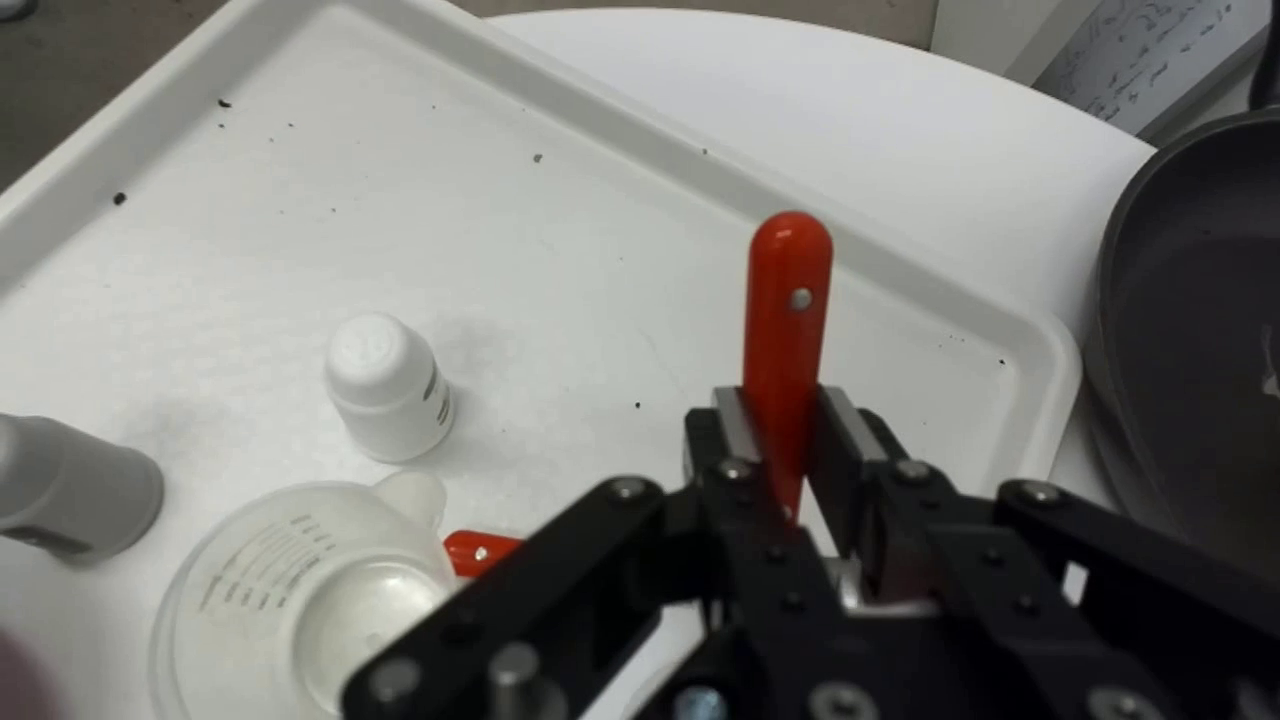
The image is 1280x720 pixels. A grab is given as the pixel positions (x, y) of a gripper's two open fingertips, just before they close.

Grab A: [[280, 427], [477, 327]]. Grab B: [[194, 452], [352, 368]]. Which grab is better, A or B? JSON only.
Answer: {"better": "A", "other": "finger_hits_object"}

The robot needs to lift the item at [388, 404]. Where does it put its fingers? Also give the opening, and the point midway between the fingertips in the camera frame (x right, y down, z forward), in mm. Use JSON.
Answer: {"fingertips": [[316, 432], [462, 352]], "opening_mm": 60, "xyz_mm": [-93, 12, 278]}

